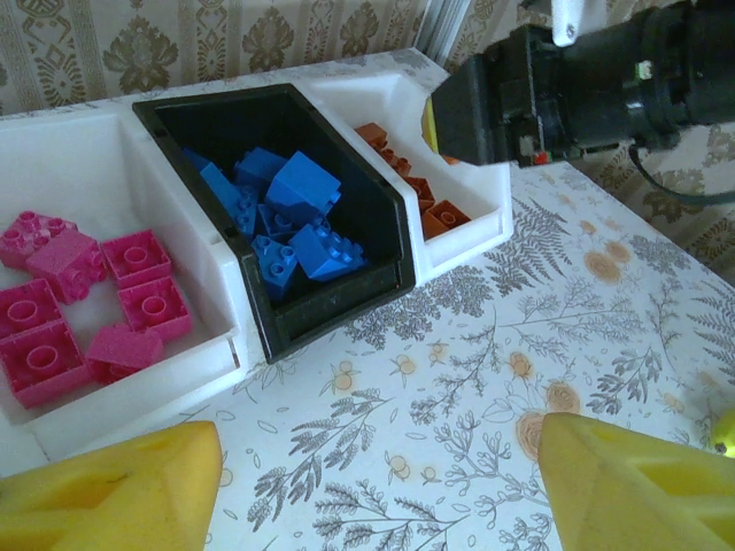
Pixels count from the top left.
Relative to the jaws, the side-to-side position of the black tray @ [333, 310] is 1.0 in to the left.
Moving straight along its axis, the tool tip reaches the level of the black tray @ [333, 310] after 6.8 in.
